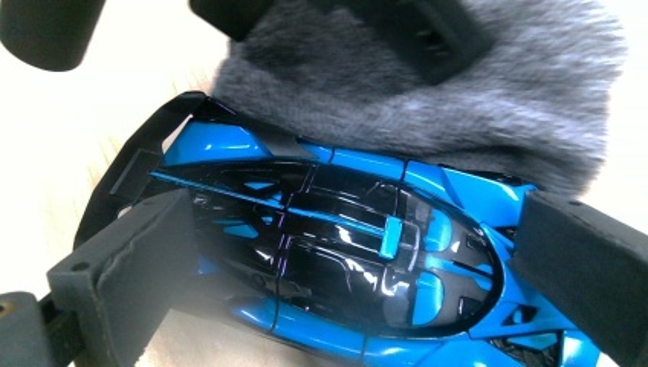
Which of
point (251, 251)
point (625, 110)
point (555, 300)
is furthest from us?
point (625, 110)

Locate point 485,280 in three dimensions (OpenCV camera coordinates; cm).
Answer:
(4.4, 2.7, 9.0)

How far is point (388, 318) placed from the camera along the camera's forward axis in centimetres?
8.5

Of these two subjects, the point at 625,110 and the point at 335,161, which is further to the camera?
the point at 625,110

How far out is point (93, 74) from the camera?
17.6cm

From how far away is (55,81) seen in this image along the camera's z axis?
0.574 ft

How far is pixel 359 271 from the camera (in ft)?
0.278

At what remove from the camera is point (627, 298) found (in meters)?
0.057

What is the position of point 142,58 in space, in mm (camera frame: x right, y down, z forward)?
(-98, -67, 179)

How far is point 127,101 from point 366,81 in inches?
4.93

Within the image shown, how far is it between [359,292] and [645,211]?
0.114 m

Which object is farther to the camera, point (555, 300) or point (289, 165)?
point (289, 165)

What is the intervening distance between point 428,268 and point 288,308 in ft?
0.130

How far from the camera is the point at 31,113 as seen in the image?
0.540ft

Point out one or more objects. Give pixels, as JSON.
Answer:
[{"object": "cloth", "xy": [473, 98]}]

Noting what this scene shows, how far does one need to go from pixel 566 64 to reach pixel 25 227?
7.91 inches

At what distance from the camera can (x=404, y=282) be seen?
8.6cm

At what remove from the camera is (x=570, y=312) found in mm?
67
